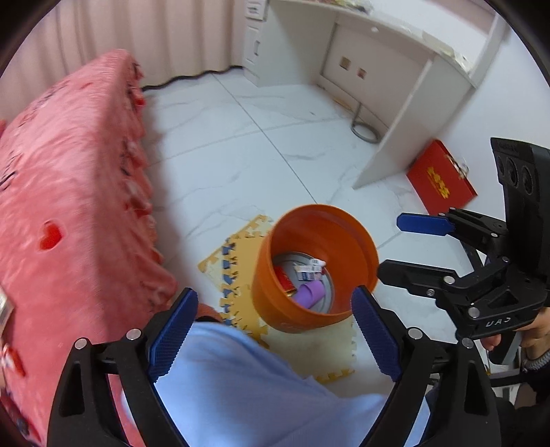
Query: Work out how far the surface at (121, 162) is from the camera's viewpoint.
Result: It's roughly 0.399 m from the lens.
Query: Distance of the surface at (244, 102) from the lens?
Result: It's 1.131 m away.
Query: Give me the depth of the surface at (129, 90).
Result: Roughly 0.549 m.
